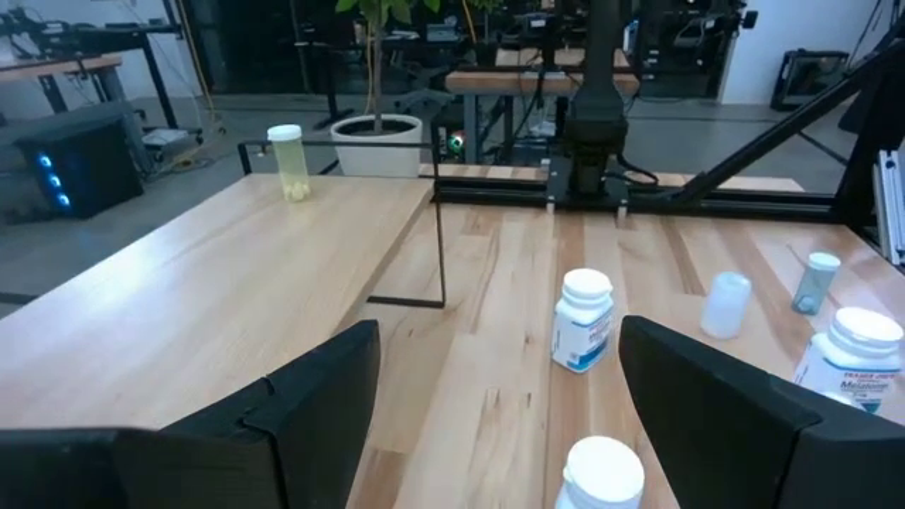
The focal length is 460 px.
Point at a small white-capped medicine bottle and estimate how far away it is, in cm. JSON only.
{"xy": [583, 313], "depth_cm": 38.6}
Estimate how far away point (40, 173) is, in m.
2.658
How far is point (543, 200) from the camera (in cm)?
72.8
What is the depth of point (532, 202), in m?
0.736
